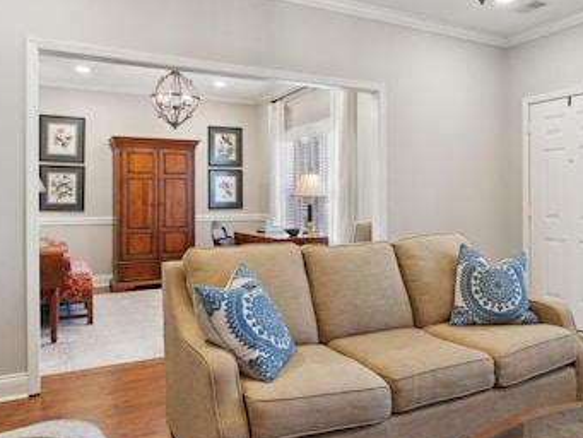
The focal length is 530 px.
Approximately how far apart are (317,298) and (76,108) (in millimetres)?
5838

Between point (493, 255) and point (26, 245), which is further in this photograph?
point (493, 255)

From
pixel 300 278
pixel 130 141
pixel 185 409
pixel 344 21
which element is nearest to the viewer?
pixel 185 409

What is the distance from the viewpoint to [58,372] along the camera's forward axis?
3.79m

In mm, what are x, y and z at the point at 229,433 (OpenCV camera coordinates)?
(-186, 680, 1749)

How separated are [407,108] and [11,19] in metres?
2.84

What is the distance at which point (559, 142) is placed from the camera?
4.29 m

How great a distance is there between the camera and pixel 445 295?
2.82 metres

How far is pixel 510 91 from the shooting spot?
15.7 feet

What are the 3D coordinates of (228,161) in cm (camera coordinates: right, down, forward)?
(-91, -87, 808)

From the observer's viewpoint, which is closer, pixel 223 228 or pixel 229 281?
pixel 229 281

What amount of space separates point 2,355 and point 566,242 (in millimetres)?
4163

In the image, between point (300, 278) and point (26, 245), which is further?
point (26, 245)

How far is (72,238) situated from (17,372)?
168 inches

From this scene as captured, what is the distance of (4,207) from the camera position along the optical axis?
3272 mm

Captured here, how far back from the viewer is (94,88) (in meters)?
7.30

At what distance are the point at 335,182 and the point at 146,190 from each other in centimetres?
272

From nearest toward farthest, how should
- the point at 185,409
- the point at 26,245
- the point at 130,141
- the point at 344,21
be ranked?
1. the point at 185,409
2. the point at 26,245
3. the point at 344,21
4. the point at 130,141

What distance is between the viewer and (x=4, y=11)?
3216 millimetres

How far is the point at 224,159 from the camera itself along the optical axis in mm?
8061

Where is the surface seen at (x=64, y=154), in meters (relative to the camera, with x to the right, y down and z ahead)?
(-2.91, -0.85, 7.29)

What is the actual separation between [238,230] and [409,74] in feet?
14.6

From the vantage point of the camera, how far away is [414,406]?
6.70 feet
